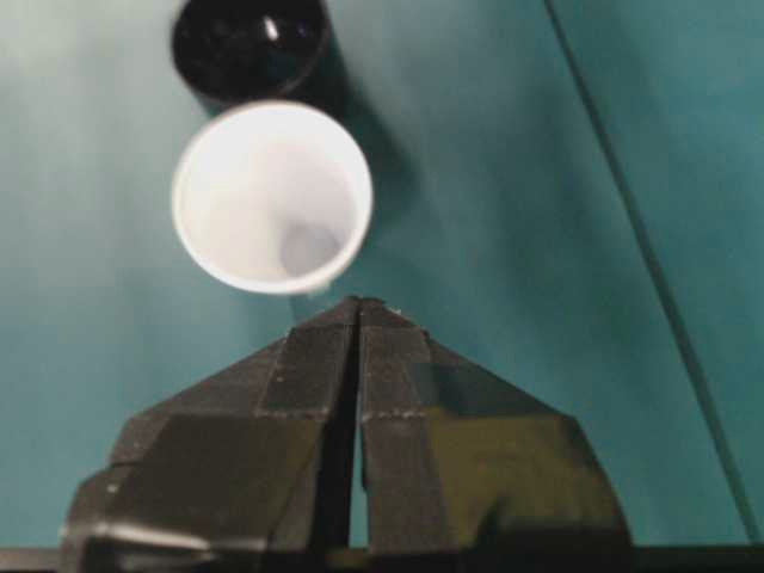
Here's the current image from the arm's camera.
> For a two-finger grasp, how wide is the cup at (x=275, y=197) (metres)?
About 0.082 meters.
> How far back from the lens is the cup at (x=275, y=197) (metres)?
About 0.346 meters.
